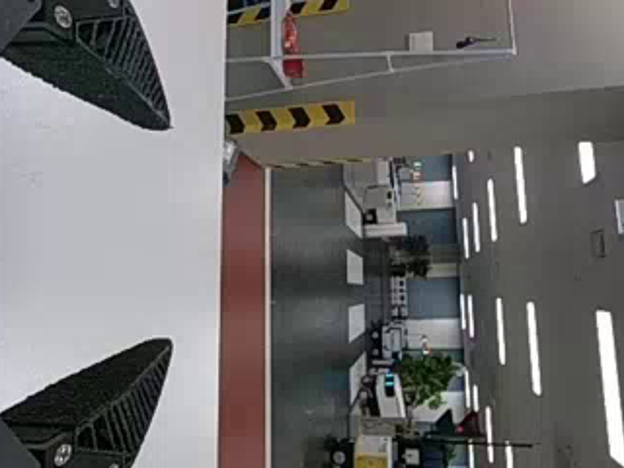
Between point (x=507, y=348) and point (x=299, y=127), which is at greater depth? Answer: Point (x=507, y=348).
Along the viewing direction, how far away is point (x=305, y=178)? Answer: 14.9 feet.
what's the gap in depth from point (x=242, y=67) to point (x=314, y=277) Answer: 7.7 feet.
How far into the scene is point (x=578, y=80), counting from the camera? Answer: 6.4 feet.
In the actual world, point (x=305, y=178) is how far from point (x=521, y=75)? Answer: 9.1 feet.
Estimate the camera's range to point (x=521, y=75). Answer: 6.6 feet.
Between point (x=314, y=277) and point (x=242, y=67), what's the distance? Answer: 9.1 feet.
